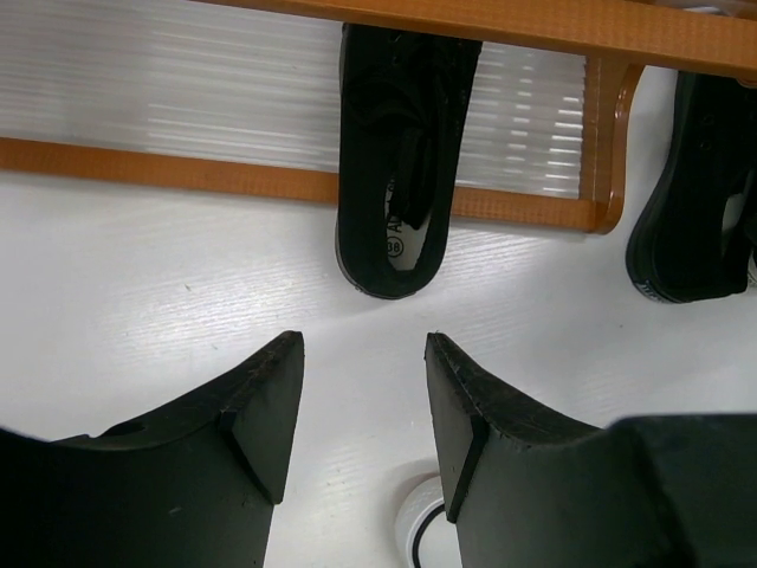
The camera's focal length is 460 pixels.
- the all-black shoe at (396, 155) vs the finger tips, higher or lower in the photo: Higher.
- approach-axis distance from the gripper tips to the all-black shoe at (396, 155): 0.125 m.
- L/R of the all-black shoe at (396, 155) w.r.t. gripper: Right.
